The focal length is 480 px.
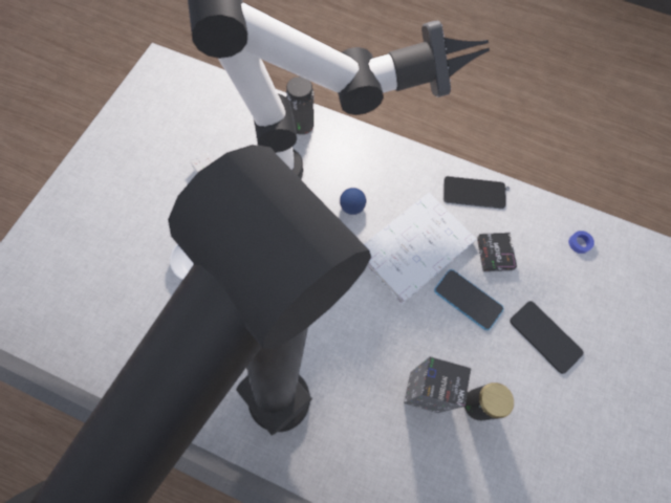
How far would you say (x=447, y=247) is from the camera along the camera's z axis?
1.122m

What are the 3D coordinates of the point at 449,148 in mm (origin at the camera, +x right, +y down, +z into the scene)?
(525, -477, 2225)

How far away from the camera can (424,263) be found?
1106mm

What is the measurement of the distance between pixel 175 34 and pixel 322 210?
2.508 m

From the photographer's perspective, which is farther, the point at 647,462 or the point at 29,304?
the point at 29,304

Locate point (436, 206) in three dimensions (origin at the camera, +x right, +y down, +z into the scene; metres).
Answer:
(0.244, -0.107, 1.160)

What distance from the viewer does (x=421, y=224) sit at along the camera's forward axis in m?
1.142

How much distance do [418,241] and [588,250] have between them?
407 mm

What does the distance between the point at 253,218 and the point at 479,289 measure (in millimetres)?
900

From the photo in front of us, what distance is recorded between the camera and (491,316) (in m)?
1.082

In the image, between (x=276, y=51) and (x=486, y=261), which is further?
(x=486, y=261)

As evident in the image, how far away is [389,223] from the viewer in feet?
3.744

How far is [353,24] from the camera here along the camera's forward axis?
2.488 m

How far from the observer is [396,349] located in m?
1.060

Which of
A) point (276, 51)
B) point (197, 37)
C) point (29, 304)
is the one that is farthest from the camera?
point (29, 304)

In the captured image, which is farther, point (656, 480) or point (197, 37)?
point (656, 480)

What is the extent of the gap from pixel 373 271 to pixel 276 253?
0.845 m

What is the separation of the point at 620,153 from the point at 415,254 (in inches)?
65.33

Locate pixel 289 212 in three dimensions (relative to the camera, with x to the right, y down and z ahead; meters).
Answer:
(-0.029, -0.025, 0.302)

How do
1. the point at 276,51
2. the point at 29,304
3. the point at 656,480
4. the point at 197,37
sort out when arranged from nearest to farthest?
the point at 197,37
the point at 276,51
the point at 656,480
the point at 29,304

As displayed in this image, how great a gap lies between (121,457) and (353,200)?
2.795ft

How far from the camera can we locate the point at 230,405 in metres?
1.010

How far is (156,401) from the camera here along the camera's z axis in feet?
1.061
